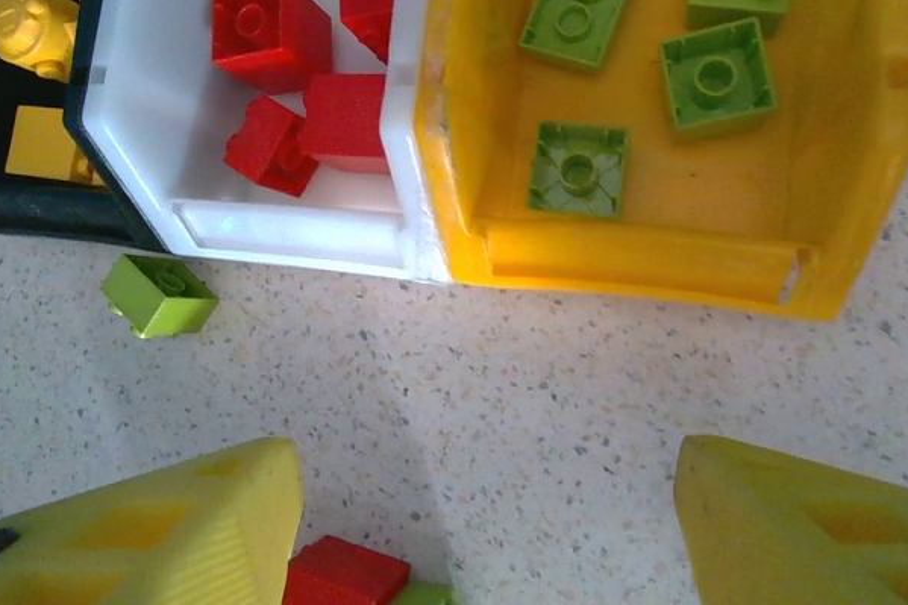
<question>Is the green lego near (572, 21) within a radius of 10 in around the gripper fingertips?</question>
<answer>Yes.</answer>
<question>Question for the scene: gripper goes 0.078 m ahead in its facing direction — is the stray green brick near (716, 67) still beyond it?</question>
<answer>Yes.</answer>
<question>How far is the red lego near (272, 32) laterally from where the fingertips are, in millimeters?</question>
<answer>81 mm left.</answer>
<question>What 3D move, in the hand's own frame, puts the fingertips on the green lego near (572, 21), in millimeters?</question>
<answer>33 mm right; 50 mm up; 170 mm forward.</answer>
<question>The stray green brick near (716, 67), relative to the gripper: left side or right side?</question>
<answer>Right.</answer>
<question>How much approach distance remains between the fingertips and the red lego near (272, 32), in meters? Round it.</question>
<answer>0.17 m.</answer>
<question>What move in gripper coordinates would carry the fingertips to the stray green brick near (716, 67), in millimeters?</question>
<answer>78 mm right; 39 mm up; 136 mm forward.</answer>
